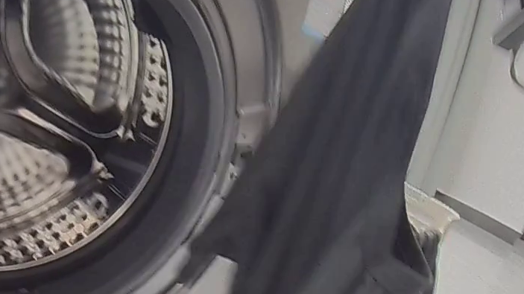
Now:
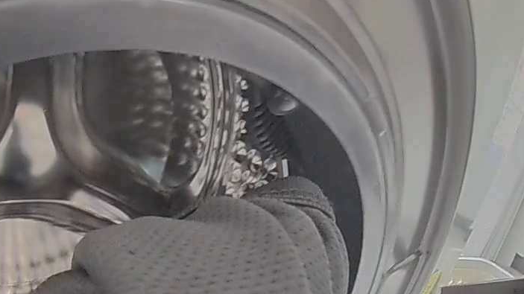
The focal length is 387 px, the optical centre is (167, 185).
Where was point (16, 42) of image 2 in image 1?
out of view
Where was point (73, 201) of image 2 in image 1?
[24, 114]
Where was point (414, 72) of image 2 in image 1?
out of view
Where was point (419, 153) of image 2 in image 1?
[239, 24]
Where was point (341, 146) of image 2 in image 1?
[174, 8]
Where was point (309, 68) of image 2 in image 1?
out of view
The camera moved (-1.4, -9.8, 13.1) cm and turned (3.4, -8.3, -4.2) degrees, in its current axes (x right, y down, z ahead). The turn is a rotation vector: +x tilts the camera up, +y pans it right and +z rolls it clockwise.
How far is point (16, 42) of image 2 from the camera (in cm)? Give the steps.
Match in image 1: out of view, so can't triangulate
Depth by eye ~ 7.8 cm
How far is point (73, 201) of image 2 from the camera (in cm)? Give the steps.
Match in image 1: (24, 114)
Lens distortion: too large to triangulate
Depth by eye ~ 42.7 cm
